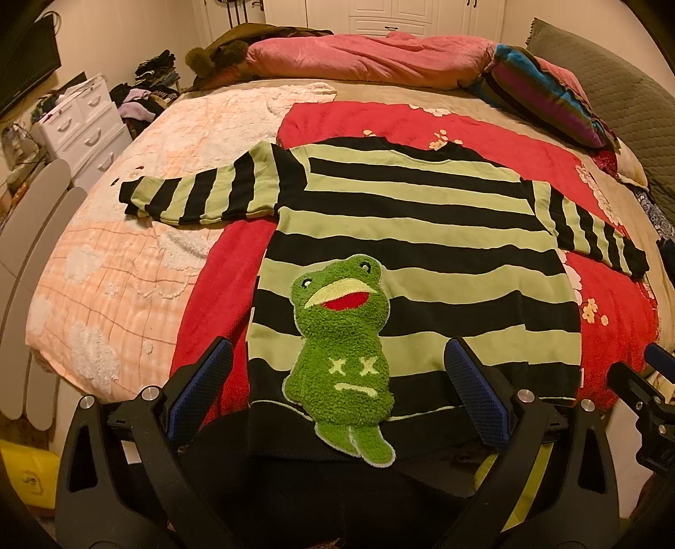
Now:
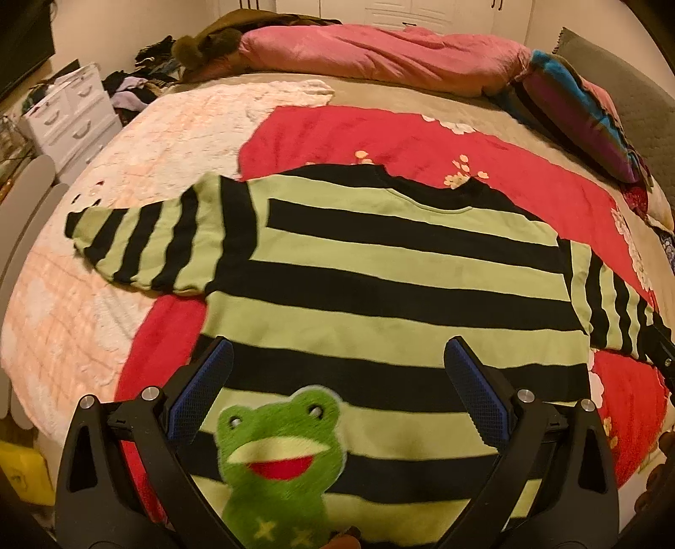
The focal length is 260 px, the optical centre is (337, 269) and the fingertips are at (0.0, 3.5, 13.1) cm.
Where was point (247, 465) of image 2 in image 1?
[321, 304]
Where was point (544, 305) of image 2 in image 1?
[513, 215]
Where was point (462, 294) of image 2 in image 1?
[449, 207]
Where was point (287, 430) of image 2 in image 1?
[348, 276]
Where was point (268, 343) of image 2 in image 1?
[324, 235]
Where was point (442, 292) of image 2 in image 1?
[435, 206]
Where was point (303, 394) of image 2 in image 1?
[354, 257]
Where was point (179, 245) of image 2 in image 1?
[241, 191]
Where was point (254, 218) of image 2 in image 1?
[302, 167]
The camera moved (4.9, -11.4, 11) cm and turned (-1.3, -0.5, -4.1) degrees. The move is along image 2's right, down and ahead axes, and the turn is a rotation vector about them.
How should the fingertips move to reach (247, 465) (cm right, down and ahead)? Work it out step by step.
Same point in image 1: (321, 304)
Lens distortion: too large to triangulate
Depth by eye ≈ 14.1 cm
Right of the camera ≈ -6.5 cm
Down from the camera ≈ 14.2 cm
Offset = (right, down, depth) − fingertips = (-6.5, 14.2, 14.1) − (0.0, 3.5, 13.1) = (-6.5, 10.7, 1.0) cm
Would the fingertips close on that exact spot? no
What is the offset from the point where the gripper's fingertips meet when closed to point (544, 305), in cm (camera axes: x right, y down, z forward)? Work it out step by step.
Same point in image 1: (513, 215)
Lens distortion: too large to triangulate
Depth by eye ≈ 22.8 cm
Right of the camera ≈ 24.0 cm
Down from the camera ≈ 4.2 cm
Offset = (right, down, depth) − fingertips = (24.0, 4.2, 22.8) − (0.0, 3.5, 13.1) = (24.0, 0.7, 9.7) cm
Would the fingertips close on that exact spot? no
